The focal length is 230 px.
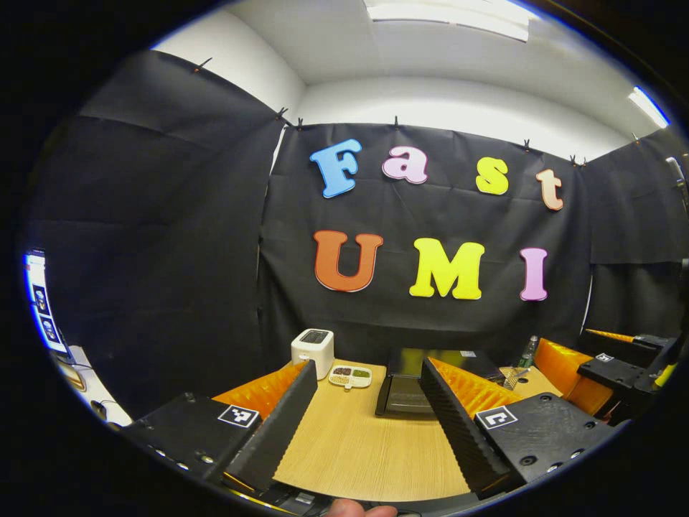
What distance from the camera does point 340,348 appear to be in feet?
3.422

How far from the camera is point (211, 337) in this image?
760 millimetres

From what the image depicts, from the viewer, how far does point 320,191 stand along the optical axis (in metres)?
1.133

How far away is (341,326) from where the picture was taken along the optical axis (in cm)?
106.0

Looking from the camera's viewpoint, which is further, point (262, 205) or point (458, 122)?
point (458, 122)

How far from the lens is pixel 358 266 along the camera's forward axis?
109.4 centimetres

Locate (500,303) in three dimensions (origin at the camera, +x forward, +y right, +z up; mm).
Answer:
(908, 752, -250)

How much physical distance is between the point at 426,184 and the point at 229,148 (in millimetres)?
989

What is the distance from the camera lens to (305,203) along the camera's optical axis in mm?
1134

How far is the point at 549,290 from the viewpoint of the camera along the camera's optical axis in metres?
0.819

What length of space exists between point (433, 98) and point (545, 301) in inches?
71.52

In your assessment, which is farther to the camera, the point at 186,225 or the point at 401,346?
the point at 401,346

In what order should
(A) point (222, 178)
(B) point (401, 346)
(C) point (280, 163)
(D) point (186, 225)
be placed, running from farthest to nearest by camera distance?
(C) point (280, 163)
(B) point (401, 346)
(A) point (222, 178)
(D) point (186, 225)

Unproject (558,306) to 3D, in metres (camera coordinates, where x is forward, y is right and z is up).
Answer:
(0.778, 1.104, -0.289)

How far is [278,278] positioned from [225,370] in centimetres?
57.0

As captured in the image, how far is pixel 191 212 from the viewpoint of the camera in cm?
69.7

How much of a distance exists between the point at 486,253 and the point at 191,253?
1.297 metres

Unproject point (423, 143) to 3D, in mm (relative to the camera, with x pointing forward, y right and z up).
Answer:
(1089, 417, 741)

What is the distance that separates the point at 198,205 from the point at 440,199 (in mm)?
1100

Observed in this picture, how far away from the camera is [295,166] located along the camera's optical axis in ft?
3.760

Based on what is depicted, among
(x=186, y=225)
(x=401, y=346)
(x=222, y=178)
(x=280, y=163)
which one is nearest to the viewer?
(x=186, y=225)

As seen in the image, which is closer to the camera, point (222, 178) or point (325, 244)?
point (222, 178)

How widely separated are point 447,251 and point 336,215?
1.919ft
